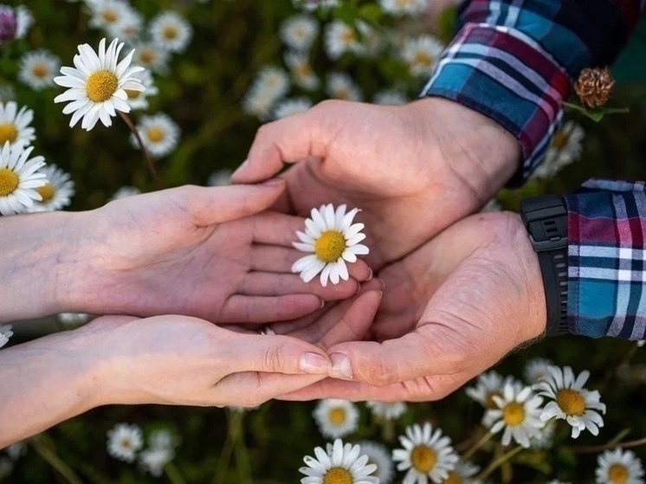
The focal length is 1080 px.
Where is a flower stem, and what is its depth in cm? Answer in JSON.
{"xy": [142, 149], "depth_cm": 60.0}
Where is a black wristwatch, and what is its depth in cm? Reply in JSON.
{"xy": [550, 254], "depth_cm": 55.4}
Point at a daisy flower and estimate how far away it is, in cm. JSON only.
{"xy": [97, 84], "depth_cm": 55.4}
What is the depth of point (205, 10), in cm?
79.5
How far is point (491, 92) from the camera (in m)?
0.599
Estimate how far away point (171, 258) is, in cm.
57.4
